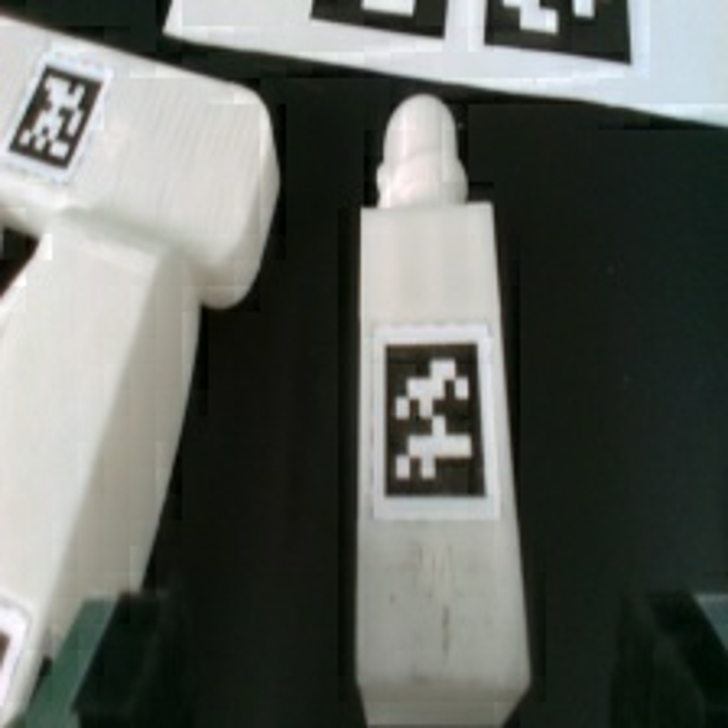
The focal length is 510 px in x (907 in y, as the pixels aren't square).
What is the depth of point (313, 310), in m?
0.149
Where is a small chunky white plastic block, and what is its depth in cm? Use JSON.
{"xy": [440, 612], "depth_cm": 9.3}
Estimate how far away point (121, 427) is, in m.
0.114
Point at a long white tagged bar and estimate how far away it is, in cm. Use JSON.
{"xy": [661, 56], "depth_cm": 17.0}
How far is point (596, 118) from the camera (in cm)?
16.4
